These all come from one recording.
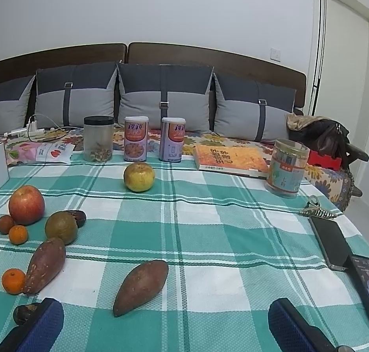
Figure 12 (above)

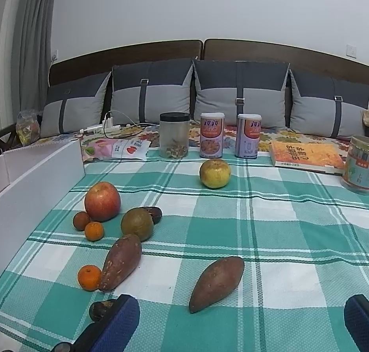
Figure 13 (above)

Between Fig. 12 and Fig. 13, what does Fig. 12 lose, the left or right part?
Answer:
left
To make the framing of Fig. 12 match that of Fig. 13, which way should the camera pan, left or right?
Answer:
left
